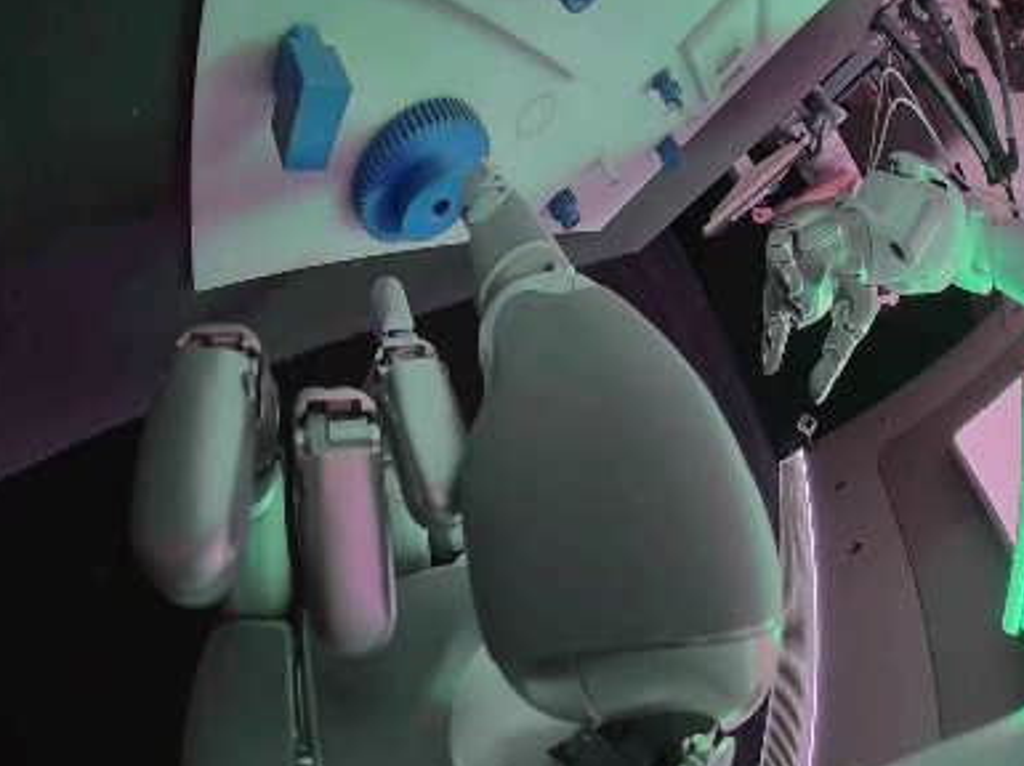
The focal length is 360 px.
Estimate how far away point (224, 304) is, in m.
0.140
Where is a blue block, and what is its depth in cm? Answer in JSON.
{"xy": [309, 97], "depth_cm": 6.5}
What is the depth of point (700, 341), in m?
1.949
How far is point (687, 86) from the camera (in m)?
0.205
